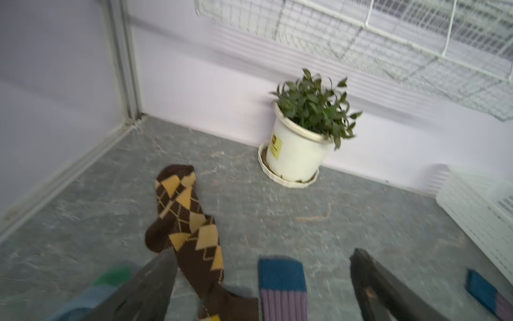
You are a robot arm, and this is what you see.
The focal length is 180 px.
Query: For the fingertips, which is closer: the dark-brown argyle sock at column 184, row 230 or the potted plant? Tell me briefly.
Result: Pretty sure it's the dark-brown argyle sock.
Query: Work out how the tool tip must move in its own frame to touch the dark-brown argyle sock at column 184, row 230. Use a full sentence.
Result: The gripper should go 11.5 cm to the left, 13.2 cm down and 14.1 cm forward.
